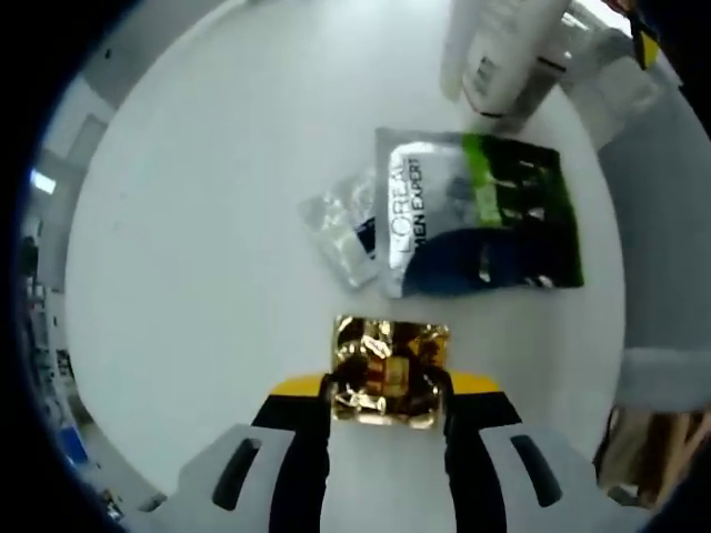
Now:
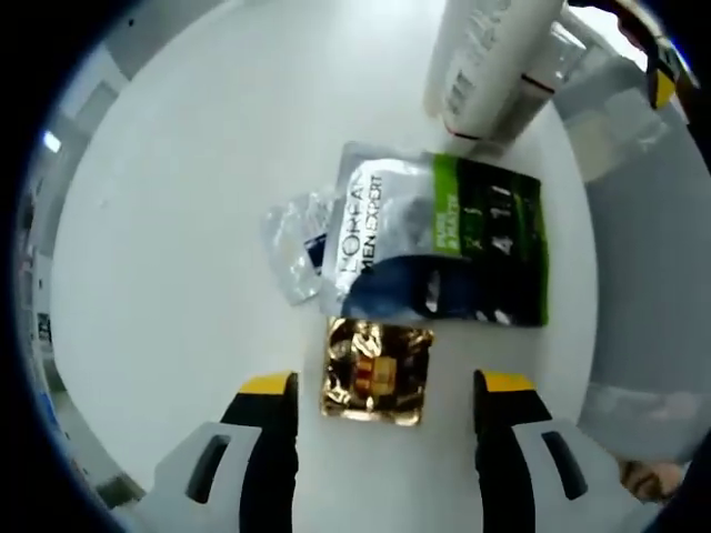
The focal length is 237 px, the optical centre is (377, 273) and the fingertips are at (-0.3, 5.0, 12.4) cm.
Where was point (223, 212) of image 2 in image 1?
[257, 208]
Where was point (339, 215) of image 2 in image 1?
[384, 199]
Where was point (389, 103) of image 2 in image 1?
[408, 90]
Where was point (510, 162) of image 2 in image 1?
[529, 136]
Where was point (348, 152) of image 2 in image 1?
[381, 138]
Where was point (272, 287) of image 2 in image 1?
[324, 276]
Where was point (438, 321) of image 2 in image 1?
[492, 290]
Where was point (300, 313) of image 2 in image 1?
[360, 298]
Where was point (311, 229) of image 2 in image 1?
[358, 214]
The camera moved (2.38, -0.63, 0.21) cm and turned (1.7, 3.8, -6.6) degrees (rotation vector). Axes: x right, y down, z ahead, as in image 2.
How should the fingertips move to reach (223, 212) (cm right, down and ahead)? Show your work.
Match in image 1: (257, 208)
Lens distortion: too large to triangulate
Depth ~ 14.3 cm
Right of the camera ~ -11.3 cm
Down from the camera ~ -4.5 cm
From the fingertips = (right, down, depth) - fingertips = (-11.3, -4.5, 14.3) - (-0.3, 5.0, 12.4) = (-11.0, -9.5, 1.9) cm
Would closing now pinch that exact spot? no
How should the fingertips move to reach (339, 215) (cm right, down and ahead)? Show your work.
Match in image 1: (384, 199)
Lens distortion: small
With the camera's turn undone = (384, 199) rotated by (-1.7, -3.8, 6.6) degrees = (376, 207)
Shift in x = 376 - 339 = 37 px
Pixels from centre = 376 - 377 = -1 px
Depth = (focal length * move right - pixels from centre * move ahead) / shift = (237 * 2.38 - (-1) * 0.21) / 37 = (564.06 - (-0.21)) / 37 = 564.27 / 37 = 15.3 cm
Right of the camera = (x - centre x) * depth / focal length = (339 - 377) * 15.3 / 237 = -2.5 cm
Down from the camera = (y - centre y) * depth / focal length = (215 - 273) * 15.3 / 237 = -3.7 cm
From the fingertips = (right, down, depth) - fingertips = (-2.5, -3.7, 15.3) - (-0.3, 5.0, 12.4) = (-2.2, -8.7, 2.9) cm
Would closing now pinch that exact spot? no
